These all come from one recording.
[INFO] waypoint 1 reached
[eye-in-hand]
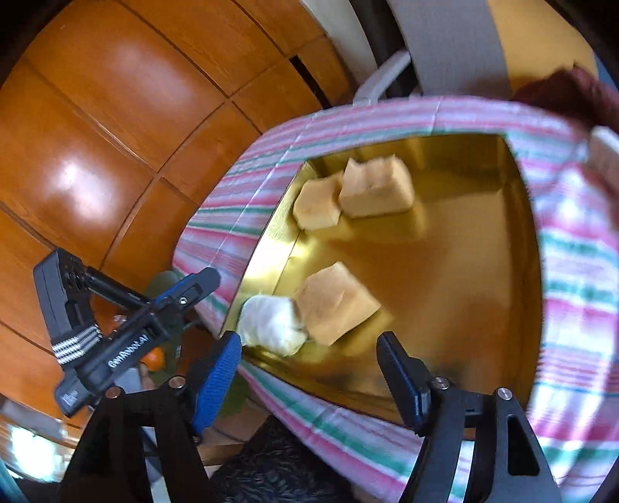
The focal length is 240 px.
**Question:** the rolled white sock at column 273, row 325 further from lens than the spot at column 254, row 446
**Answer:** no

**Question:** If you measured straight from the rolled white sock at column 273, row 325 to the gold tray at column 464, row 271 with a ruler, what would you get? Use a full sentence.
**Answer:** distance from the rolled white sock at column 273, row 325 to the gold tray at column 464, row 271 is roughly 7.2 inches

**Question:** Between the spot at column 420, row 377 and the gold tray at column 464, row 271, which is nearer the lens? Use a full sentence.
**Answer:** Measured from the camera, the closer of the gold tray at column 464, row 271 and the spot at column 420, row 377 is the spot at column 420, row 377.

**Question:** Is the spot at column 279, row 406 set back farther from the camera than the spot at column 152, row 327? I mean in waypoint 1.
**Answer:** yes

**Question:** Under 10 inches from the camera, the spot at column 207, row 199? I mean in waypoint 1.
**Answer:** no

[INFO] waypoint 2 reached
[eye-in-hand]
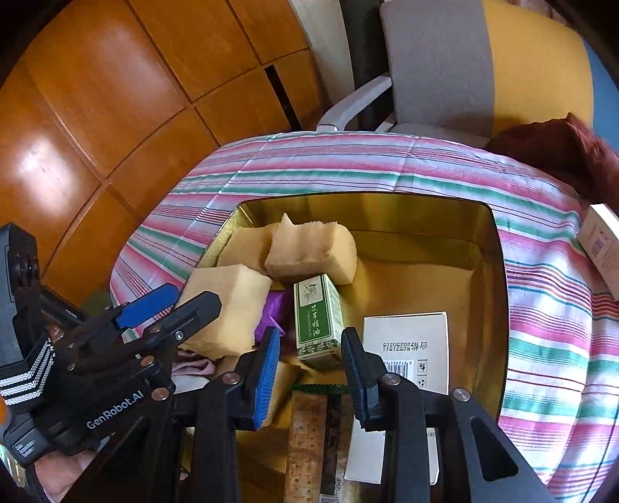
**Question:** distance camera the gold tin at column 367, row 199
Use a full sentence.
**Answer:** The distance between the lens and the gold tin at column 367, row 199 is 8.4 inches.

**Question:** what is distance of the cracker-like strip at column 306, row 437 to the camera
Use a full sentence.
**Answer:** Along the camera's viewing axis, the cracker-like strip at column 306, row 437 is 5.3 inches out.

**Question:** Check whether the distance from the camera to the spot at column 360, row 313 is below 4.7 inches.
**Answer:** no

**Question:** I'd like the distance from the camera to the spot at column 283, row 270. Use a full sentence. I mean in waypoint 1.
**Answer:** The spot at column 283, row 270 lies at roughly 12.0 inches from the camera.

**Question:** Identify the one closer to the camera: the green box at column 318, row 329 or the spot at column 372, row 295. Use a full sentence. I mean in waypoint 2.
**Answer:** Of the green box at column 318, row 329 and the spot at column 372, row 295, the one in front from the camera's view is the green box at column 318, row 329.

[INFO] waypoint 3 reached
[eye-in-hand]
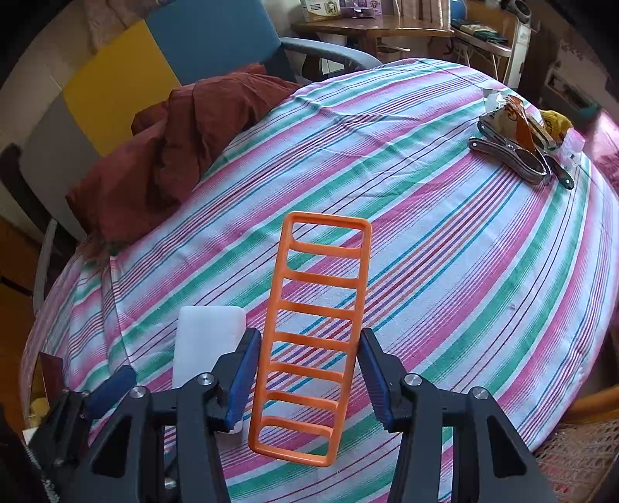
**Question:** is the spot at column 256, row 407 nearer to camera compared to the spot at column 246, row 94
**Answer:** yes

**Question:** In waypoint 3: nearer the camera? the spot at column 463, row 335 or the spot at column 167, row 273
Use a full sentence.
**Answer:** Of the spot at column 463, row 335 and the spot at column 167, row 273, nearest the camera position is the spot at column 463, row 335.

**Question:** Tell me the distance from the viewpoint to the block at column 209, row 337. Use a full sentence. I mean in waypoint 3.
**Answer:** From the lens, the block at column 209, row 337 is about 6.4 inches away.

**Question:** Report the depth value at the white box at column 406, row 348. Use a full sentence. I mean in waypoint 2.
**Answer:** Measured from the camera, the white box at column 406, row 348 is 4.5 inches away.

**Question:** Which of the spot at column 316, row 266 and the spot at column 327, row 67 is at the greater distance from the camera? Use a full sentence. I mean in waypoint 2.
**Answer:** As for the spot at column 316, row 266 and the spot at column 327, row 67, the farther away is the spot at column 327, row 67.

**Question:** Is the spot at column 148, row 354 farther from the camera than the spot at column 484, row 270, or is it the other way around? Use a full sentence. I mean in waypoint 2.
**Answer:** Seen from the camera, of the spot at column 148, row 354 and the spot at column 484, row 270 the further one is the spot at column 484, row 270.

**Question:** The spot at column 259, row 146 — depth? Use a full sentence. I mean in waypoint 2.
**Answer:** Along the camera's viewing axis, the spot at column 259, row 146 is 19.3 inches out.

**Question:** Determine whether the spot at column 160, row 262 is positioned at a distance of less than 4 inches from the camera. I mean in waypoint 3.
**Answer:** no

